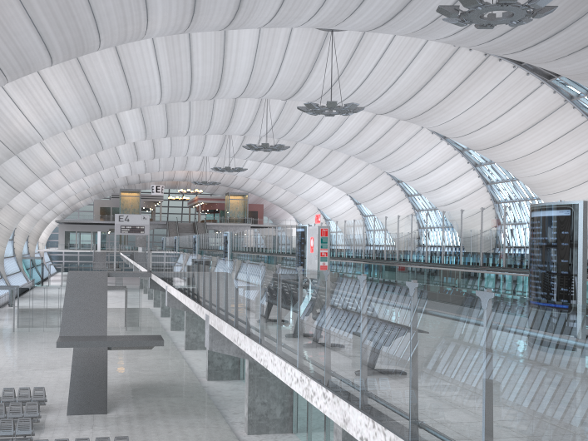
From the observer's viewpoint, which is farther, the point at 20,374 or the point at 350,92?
the point at 350,92

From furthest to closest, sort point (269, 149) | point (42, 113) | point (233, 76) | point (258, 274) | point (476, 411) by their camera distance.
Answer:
point (269, 149) → point (233, 76) → point (42, 113) → point (258, 274) → point (476, 411)

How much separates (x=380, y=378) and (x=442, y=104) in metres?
48.4

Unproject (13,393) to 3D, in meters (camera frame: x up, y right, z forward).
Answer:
(-6.33, -10.27, 26.66)

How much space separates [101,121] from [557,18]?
39.8 meters

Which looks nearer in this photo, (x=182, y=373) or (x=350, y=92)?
(x=182, y=373)

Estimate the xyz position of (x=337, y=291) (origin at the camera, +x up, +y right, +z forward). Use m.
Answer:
(-0.62, 0.38, 6.42)

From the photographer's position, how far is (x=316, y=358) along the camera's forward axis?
6.98m

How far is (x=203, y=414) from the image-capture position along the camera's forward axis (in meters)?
26.9

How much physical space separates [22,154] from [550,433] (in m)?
62.5

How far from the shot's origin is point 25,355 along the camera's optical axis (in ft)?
131

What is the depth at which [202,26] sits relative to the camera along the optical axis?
110 feet

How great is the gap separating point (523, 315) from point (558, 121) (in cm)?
5114

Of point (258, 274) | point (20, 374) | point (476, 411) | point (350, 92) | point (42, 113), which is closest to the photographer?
point (476, 411)

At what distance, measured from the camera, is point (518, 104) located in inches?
1993

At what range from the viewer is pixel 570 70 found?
129 ft

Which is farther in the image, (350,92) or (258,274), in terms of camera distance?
(350,92)

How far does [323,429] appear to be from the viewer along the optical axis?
70.6 ft

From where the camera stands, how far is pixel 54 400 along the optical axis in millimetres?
28754

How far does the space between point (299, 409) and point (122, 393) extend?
9.56 meters

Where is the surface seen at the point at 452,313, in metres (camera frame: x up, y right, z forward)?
(-0.54, 0.92, 4.30)

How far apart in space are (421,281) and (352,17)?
21.4 m

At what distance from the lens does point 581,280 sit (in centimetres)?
891
